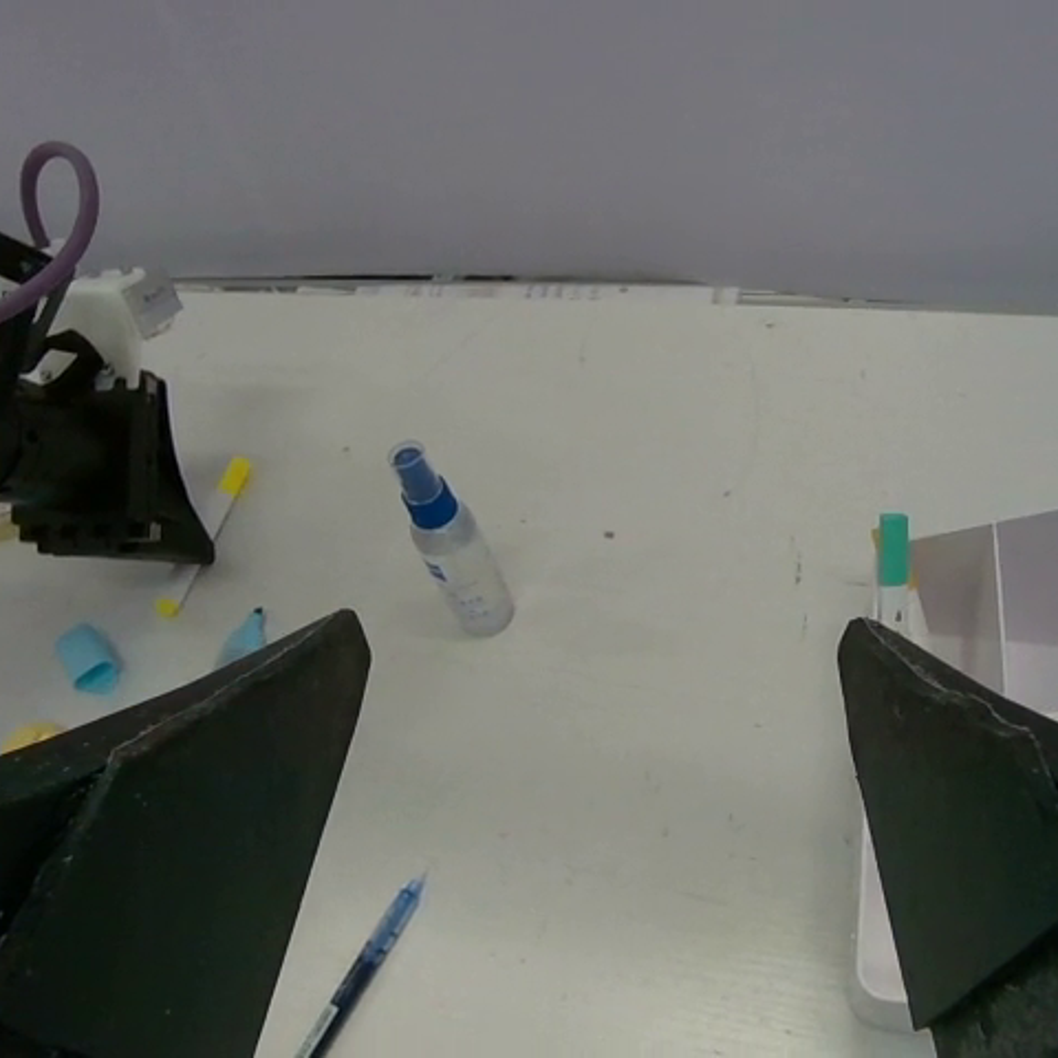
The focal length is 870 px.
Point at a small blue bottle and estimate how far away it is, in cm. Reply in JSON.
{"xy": [448, 538], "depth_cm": 41.4}
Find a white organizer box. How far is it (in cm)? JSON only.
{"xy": [1041, 605], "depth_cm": 39.8}
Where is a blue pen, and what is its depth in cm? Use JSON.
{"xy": [369, 957], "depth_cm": 37.4}
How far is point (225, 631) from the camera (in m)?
0.506
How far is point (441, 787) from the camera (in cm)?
42.5
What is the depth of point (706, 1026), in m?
0.344
